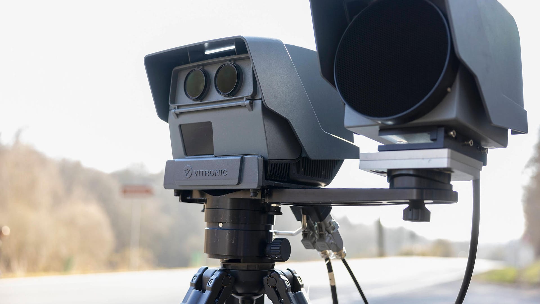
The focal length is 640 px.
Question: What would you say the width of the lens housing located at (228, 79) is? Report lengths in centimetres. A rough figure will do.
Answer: 6 cm, roughly.

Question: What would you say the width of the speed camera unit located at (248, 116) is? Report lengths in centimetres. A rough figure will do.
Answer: Approximately 25 cm.

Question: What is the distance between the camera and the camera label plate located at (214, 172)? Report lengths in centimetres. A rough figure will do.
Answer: Roughly 104 cm.

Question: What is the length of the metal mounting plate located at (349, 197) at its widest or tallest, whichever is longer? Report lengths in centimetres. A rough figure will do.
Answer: It's about 40 cm long.

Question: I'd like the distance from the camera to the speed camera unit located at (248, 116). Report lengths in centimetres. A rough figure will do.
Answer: The depth is 103 cm.

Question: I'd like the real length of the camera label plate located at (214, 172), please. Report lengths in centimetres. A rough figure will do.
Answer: About 16 cm, I think.

